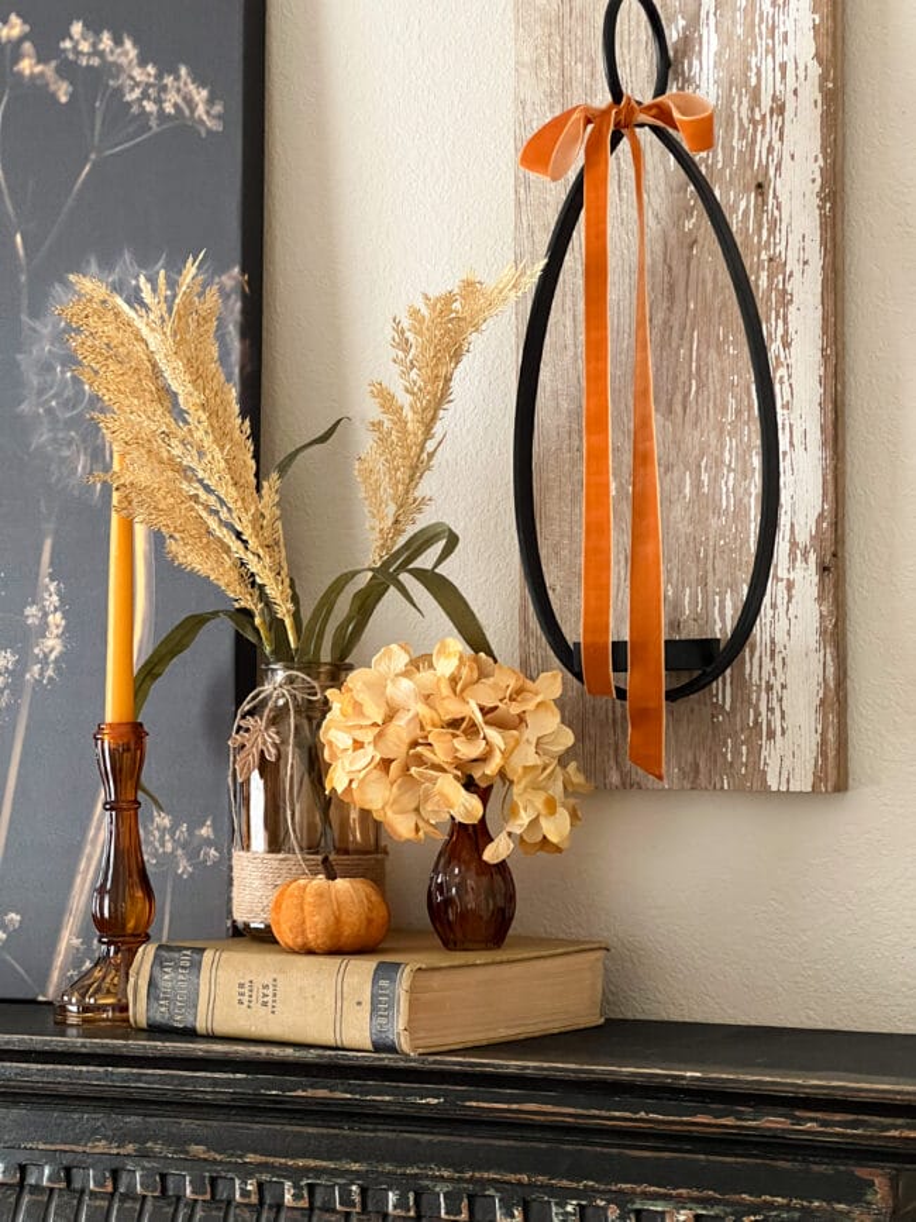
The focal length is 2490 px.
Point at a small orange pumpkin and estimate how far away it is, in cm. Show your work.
Location: (329, 914)
Edge pixels: (271, 914), (391, 915)
Size in the image = √((391 − 271)² + (915 − 914)²) = 120 px
True size ≈ 7.7 cm
Depth = focal length × true size / size in the image = 2490 × 7.7 / 120 = 159.8 cm
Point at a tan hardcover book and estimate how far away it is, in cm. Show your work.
Location: (371, 991)
Edge pixels: (130, 991), (599, 991)
Size in the image = 599 − 130 = 469 px
True size ≈ 29.8 cm
Depth = focal length × true size / size in the image = 2490 × 29.8 / 469 = 158.2 cm
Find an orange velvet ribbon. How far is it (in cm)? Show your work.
Location: (644, 454)
Edge pixels: (610, 105), (644, 770)
Size in the image = √((644 − 610)² + (770 − 105)²) = 666 px
True size ≈ 44.8 cm
Depth = focal length × true size / size in the image = 2490 × 44.8 / 666 = 167.5 cm
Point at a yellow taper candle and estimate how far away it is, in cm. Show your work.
Location: (121, 620)
Edge pixels: (116, 454), (119, 719)
Size in the image = √((119 − 116)² + (719 − 454)²) = 265 px
True size ≈ 18.4 cm
Depth = focal length × true size / size in the image = 2490 × 18.4 / 265 = 172.9 cm
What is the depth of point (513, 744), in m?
1.612
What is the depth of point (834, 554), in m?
1.671
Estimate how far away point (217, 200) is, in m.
1.848
